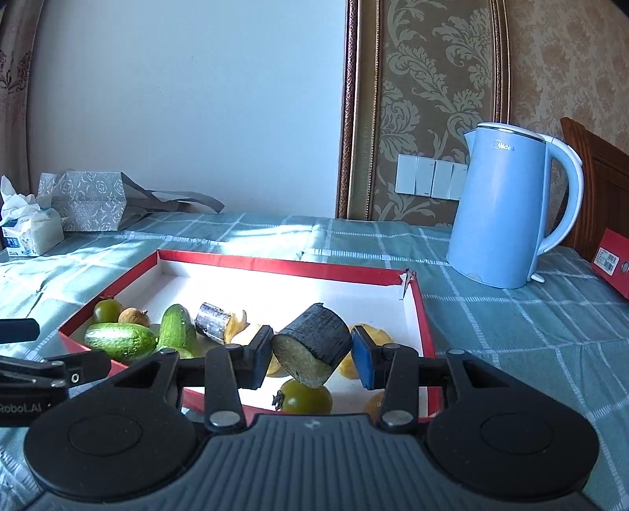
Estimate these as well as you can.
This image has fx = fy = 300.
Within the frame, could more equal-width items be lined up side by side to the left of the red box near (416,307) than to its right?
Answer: yes
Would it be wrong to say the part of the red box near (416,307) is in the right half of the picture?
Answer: no
